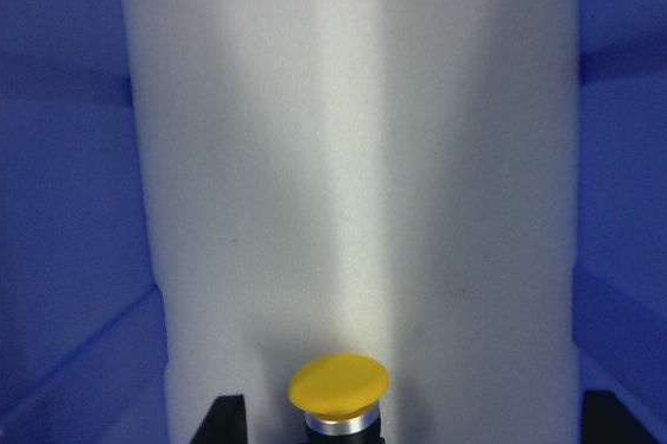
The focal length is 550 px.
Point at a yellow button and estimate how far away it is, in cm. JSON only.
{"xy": [340, 385], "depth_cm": 21.2}
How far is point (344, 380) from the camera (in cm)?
21.4
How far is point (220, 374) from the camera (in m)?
0.232
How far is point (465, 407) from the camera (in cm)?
23.6
